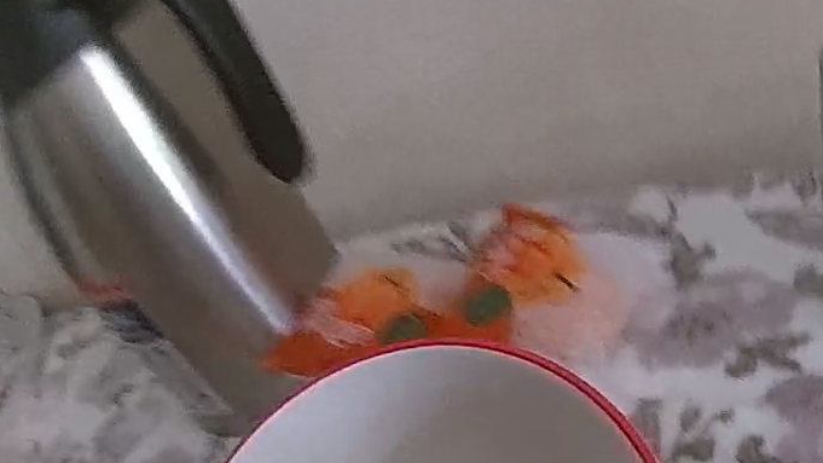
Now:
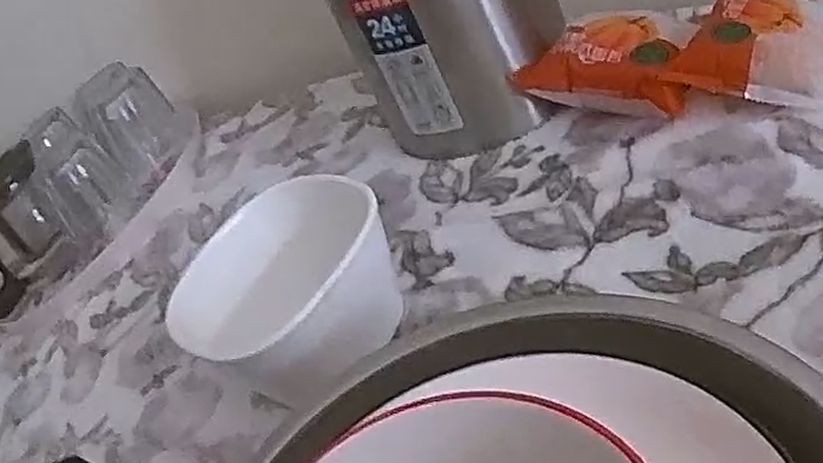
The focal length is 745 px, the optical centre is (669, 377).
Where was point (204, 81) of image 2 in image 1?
[46, 276]
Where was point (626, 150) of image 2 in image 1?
hidden
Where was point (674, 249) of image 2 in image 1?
out of view
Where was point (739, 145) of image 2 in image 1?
hidden
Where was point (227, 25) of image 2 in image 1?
hidden
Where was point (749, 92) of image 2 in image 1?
hidden
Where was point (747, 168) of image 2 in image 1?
out of view
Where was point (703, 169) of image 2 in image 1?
out of view
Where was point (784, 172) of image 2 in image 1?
out of view
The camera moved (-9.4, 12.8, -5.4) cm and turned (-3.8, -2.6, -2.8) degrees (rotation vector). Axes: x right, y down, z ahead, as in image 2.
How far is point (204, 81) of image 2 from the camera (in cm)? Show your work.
Match in image 1: (46, 276)
Lens distortion: too large to triangulate
Depth ≈ 55.9 cm
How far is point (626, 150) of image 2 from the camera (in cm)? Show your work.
Match in image 1: hidden, so can't triangulate
Depth ≈ 38.5 cm
